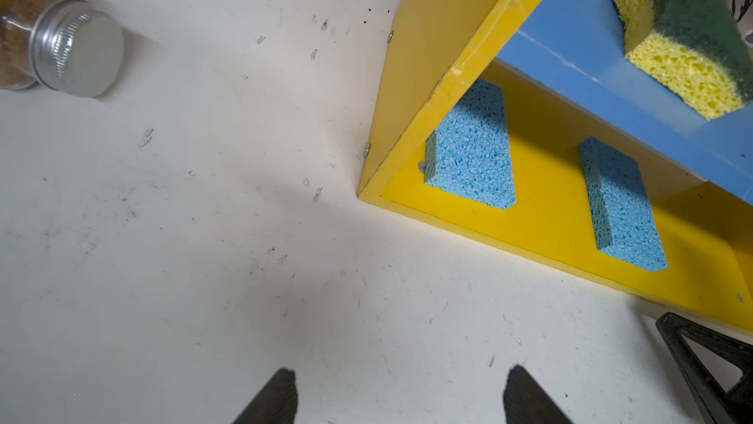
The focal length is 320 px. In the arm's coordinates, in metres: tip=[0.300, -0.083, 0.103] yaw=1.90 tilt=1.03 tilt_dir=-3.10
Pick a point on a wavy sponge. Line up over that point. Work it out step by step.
Wavy sponge: at (683, 40)
Going straight down, the gripper lands at: (318, 383)
Offset right in the picture ≈ 0.101 m
Offset up in the picture ≈ 0.118 m
Picture right, in the arm's axes = (cos(yaw), sin(yaw)) = (cos(1.90), sin(1.90)) = (-0.323, 0.946)
Picture up, in the arm's axes = (-sin(yaw), cos(yaw)) = (-0.946, -0.323)
Move = offset right · picture right + offset up · picture up = 0.101 · (-0.323, 0.946) + 0.118 · (-0.946, -0.323) = (-0.144, 0.057) m
New position = tip + move = (0.300, -0.083) + (-0.144, 0.057) = (0.156, -0.026) m
Distance to move = √((-0.144)² + 0.057²) = 0.155 m
Lined up before moving (within 0.02 m)? 0.155 ≥ 0.02, so no
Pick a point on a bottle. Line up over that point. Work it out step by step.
Bottle: at (26, 35)
Going straight down, the gripper lands at: (318, 383)
Offset right in the picture ≈ -0.152 m
Offset up in the picture ≈ 0.126 m
Picture right, in the arm's axes = (cos(yaw), sin(yaw)) = (cos(1.90), sin(1.90)) = (-0.323, 0.946)
Picture up, in the arm's axes = (-sin(yaw), cos(yaw)) = (-0.946, -0.323)
Move = offset right · picture right + offset up · picture up = -0.152 · (-0.323, 0.946) + 0.126 · (-0.946, -0.323) = (-0.070, -0.184) m
New position = tip + move = (0.300, -0.083) + (-0.070, -0.184) = (0.230, -0.267) m
Distance to move = √((-0.070)² + (-0.184)²) = 0.197 m
Lined up before moving (within 0.02 m)? 0.197 ≥ 0.02, so no
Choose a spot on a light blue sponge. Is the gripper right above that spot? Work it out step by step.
Light blue sponge: at (620, 203)
Going straight down, the gripper lands at: (318, 383)
Offset right in the picture ≈ 0.272 m
Offset up in the picture ≈ 0.144 m
Picture right, in the arm's axes = (cos(yaw), sin(yaw)) = (cos(1.90), sin(1.90)) = (-0.323, 0.946)
Picture up, in the arm's axes = (-sin(yaw), cos(yaw)) = (-0.946, -0.323)
Move = offset right · picture right + offset up · picture up = 0.272 · (-0.323, 0.946) + 0.144 · (-0.946, -0.323) = (-0.224, 0.211) m
New position = tip + move = (0.300, -0.083) + (-0.224, 0.211) = (0.076, 0.128) m
Distance to move = √((-0.224)² + 0.211²) = 0.308 m
Lined up (within 0.02 m)? 0.308 ≥ 0.02, so no
